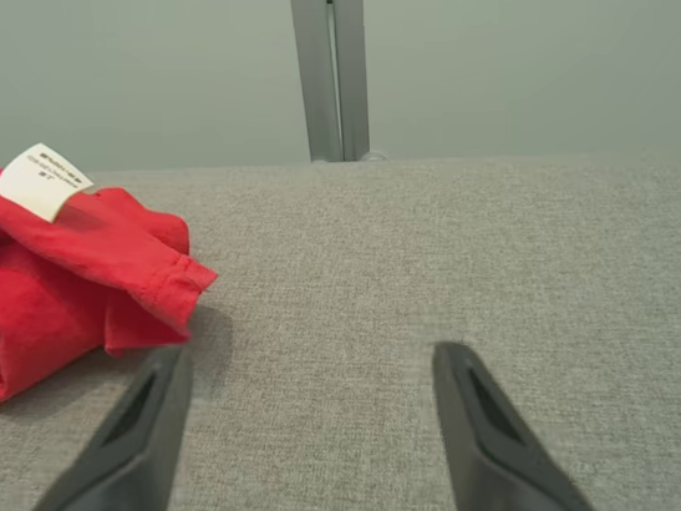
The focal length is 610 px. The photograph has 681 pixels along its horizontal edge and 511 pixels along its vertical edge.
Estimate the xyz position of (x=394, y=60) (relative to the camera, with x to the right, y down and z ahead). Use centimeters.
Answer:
(5.3, -19.3, 63.8)

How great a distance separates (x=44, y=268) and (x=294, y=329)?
0.098 meters

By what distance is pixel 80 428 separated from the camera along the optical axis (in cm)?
21.0

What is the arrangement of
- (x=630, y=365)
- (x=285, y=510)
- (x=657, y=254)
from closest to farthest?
(x=285, y=510)
(x=630, y=365)
(x=657, y=254)

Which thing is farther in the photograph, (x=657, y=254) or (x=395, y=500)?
(x=657, y=254)

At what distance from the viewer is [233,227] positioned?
326 millimetres

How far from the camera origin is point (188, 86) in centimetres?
65.2

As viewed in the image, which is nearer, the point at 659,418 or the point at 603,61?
the point at 659,418

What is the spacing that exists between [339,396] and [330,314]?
1.83 inches

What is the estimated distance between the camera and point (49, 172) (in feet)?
0.730

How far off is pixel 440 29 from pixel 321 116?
0.469ft

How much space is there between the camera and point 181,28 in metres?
0.623

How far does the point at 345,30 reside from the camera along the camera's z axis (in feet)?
2.052

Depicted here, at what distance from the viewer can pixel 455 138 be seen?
66.7 centimetres

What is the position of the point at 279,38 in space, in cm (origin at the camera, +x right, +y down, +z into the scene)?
(-6.1, -21.4, 62.5)

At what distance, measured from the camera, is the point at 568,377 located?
0.722 ft

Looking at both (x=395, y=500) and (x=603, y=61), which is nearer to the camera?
(x=395, y=500)

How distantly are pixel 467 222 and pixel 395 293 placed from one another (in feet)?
0.231

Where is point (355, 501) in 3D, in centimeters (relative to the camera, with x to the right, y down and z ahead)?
(0.5, 7.4, 18.1)

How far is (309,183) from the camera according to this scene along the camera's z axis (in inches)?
14.54

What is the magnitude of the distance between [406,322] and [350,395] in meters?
0.046

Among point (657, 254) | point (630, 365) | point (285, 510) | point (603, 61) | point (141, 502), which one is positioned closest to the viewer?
point (141, 502)

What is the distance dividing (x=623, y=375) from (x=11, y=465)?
215 mm
